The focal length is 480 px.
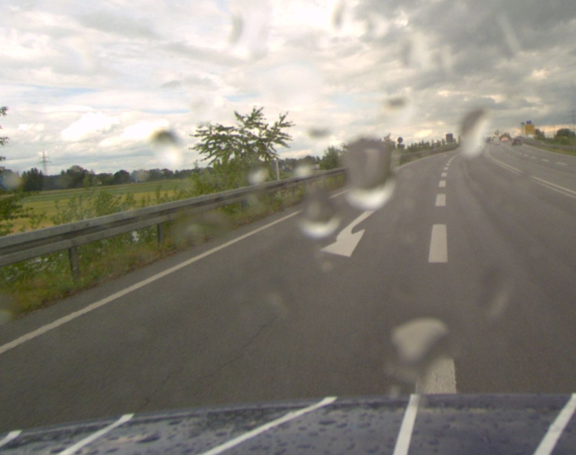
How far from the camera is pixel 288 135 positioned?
1293 inches

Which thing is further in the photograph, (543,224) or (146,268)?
(543,224)

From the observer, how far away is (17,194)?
546 inches

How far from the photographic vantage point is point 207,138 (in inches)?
1195

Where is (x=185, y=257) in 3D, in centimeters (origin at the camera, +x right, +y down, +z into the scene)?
(-151, 45, 877)

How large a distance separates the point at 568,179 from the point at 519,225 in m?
11.4

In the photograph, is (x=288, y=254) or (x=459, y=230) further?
(x=459, y=230)

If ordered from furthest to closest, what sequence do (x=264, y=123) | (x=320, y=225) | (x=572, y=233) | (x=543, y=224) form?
(x=264, y=123)
(x=320, y=225)
(x=543, y=224)
(x=572, y=233)

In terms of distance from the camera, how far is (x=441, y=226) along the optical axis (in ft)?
30.4

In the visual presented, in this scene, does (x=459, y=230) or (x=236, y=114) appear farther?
(x=236, y=114)

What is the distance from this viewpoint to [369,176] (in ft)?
85.6

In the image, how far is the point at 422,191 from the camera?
16.6 meters

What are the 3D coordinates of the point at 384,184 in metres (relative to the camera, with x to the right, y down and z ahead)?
(4.35, -1.82, 20.72)

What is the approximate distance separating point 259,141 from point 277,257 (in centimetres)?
2436

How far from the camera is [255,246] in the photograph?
900cm

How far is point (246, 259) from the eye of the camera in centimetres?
806

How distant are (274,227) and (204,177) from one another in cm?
1338

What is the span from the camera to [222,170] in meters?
24.6

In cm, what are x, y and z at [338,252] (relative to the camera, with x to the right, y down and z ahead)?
(89, 41, 797)

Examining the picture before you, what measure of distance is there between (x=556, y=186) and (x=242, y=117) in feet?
68.3

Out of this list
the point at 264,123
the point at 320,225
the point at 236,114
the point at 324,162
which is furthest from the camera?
the point at 324,162

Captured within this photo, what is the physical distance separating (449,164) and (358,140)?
28886 millimetres

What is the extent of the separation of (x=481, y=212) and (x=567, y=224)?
2.42m
